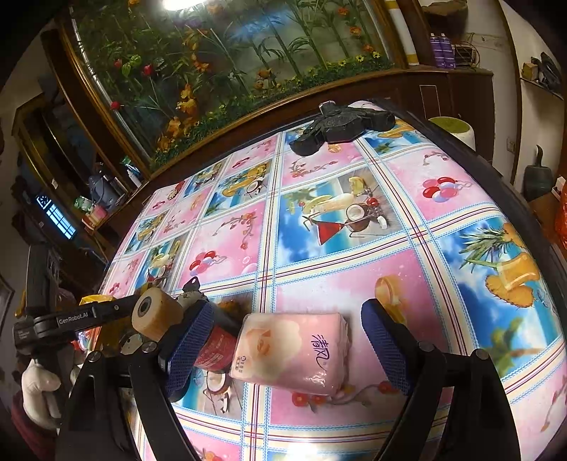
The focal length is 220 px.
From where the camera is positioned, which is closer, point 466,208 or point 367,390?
point 367,390

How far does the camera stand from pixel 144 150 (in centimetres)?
121.3

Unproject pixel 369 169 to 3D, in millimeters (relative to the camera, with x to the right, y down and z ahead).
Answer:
(105, -95, 255)

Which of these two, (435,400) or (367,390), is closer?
(435,400)

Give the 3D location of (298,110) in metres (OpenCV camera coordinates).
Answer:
(0.063, -0.697, 0.993)

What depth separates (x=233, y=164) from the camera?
48.7 centimetres

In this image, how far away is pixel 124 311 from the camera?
7.05 inches

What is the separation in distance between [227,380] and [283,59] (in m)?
1.318

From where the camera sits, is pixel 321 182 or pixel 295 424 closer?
pixel 295 424

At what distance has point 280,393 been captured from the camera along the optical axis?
131mm

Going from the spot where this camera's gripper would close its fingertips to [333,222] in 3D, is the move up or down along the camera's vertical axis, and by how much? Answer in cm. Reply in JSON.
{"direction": "up", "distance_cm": 5.9}

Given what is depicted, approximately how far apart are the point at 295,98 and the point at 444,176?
3.341ft

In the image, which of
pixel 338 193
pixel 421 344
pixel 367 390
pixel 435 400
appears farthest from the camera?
pixel 338 193

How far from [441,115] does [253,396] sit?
4.521ft

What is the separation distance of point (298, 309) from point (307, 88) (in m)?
1.178

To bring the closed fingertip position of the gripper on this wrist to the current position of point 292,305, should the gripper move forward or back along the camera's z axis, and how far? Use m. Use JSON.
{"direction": "forward", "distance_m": 0.049}

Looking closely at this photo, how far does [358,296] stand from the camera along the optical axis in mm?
158

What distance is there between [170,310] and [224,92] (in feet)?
4.228

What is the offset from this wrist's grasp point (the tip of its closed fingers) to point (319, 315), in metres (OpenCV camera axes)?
(0.020, 0.010, 0.009)

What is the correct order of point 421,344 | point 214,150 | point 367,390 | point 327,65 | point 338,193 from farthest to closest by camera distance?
point 214,150 → point 327,65 → point 338,193 → point 367,390 → point 421,344

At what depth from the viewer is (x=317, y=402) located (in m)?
0.117

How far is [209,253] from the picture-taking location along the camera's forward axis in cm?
27.8

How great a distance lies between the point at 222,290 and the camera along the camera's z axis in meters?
0.224

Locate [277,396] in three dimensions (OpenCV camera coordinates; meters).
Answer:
(-0.007, 0.109, 0.130)

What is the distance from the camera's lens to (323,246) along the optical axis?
0.207m

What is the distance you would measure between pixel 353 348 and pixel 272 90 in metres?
1.248

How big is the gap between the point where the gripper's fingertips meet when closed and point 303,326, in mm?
21
